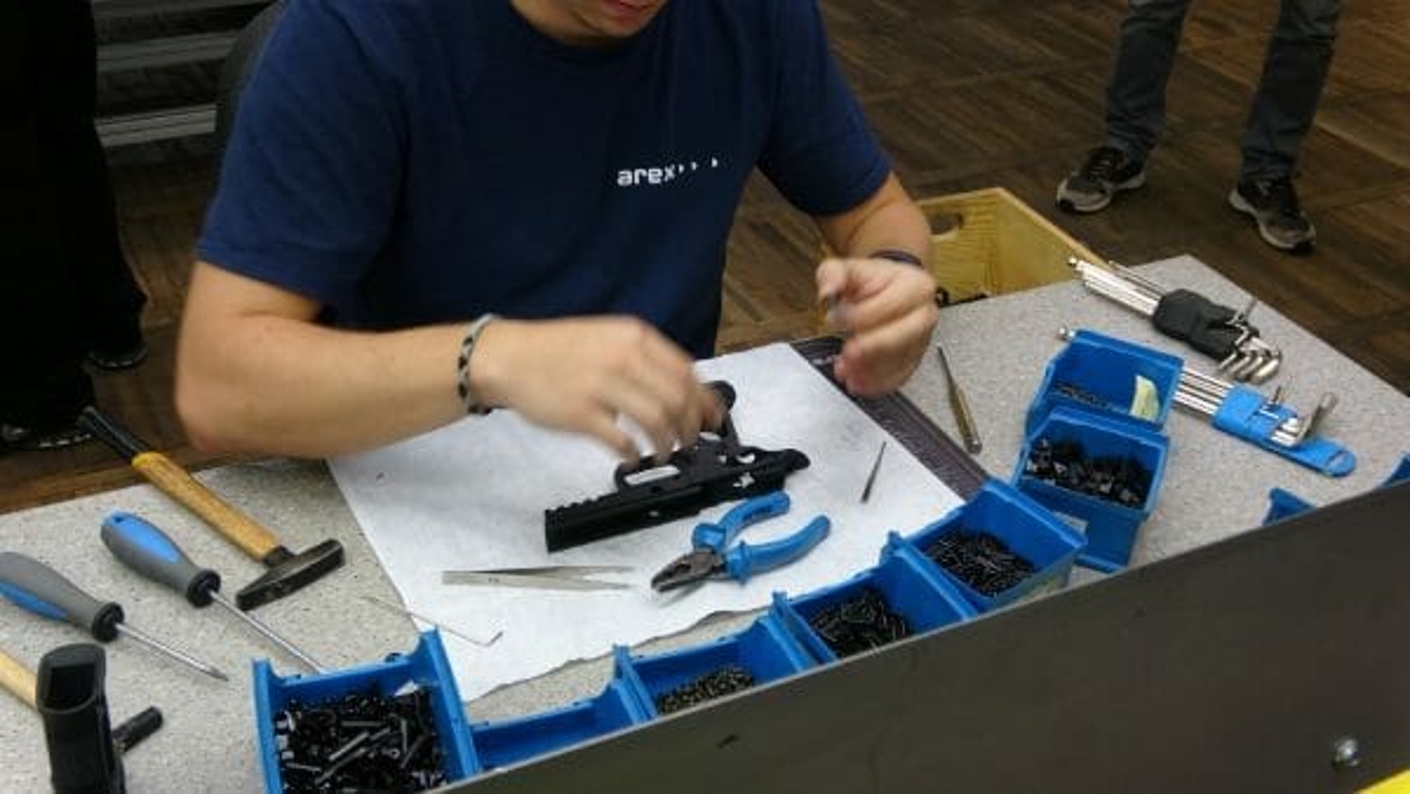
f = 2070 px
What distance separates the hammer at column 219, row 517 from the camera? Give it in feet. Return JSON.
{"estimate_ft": 5.2}
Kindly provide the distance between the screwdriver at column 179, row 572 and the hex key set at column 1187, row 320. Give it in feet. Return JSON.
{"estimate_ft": 3.0}
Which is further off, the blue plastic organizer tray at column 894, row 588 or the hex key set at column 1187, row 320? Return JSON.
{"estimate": "hex key set"}
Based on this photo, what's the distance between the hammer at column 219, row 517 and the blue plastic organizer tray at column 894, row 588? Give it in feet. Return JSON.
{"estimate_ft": 1.7}
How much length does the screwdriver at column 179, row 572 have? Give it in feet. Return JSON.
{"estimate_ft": 0.6}
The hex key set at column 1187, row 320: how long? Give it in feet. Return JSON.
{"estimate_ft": 0.7}
